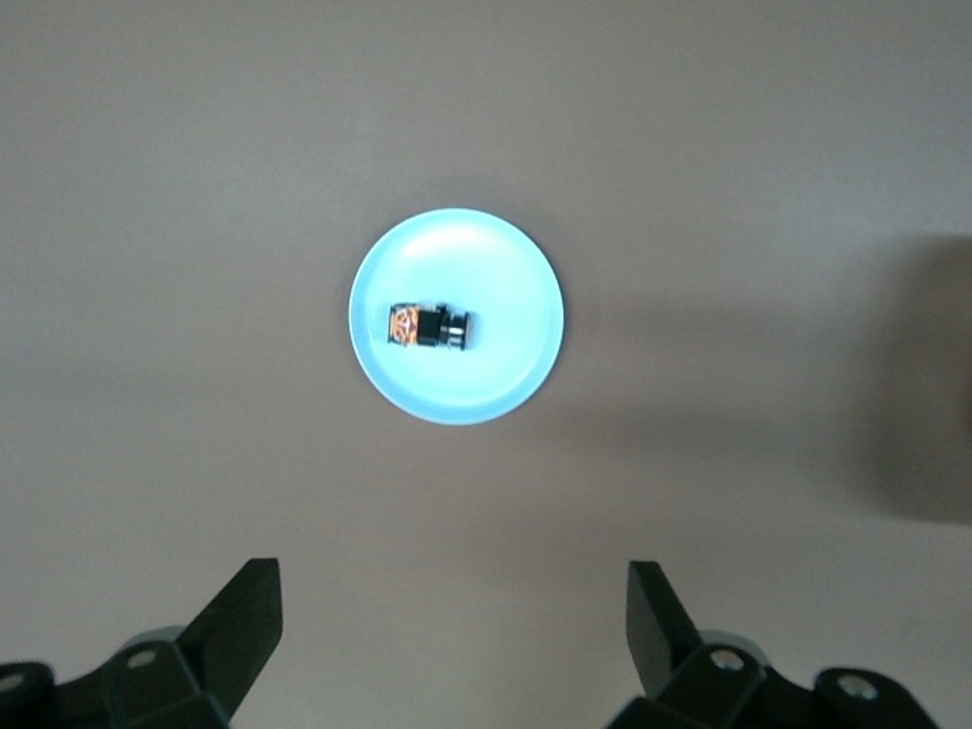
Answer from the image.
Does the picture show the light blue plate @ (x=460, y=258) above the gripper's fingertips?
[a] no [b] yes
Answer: b
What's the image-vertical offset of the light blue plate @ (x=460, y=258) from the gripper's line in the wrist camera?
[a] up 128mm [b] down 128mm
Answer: a
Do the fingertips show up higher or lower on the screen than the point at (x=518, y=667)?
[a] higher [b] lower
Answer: a
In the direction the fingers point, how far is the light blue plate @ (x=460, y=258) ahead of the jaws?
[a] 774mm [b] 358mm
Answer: b
